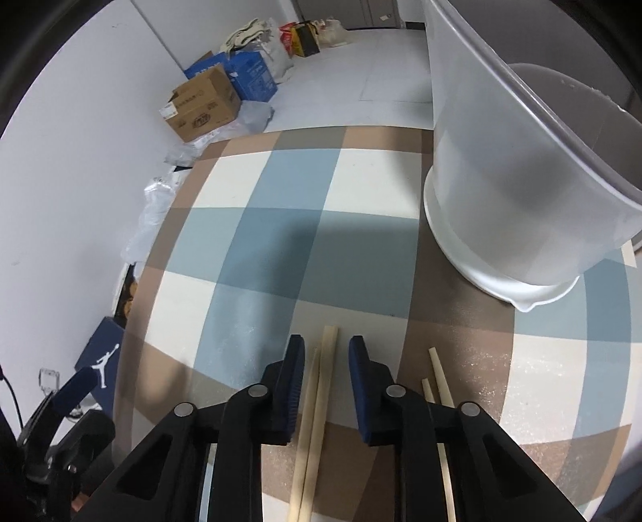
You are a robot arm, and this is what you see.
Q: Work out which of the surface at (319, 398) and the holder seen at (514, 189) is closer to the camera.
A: the holder seen at (514, 189)
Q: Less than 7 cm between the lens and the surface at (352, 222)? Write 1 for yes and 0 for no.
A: 0
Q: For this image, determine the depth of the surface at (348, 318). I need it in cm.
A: 13.1 cm
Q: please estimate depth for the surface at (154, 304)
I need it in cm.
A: 16.8 cm
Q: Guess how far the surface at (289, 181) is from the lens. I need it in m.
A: 0.174 m
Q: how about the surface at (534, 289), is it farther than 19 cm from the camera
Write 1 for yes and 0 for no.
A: 0
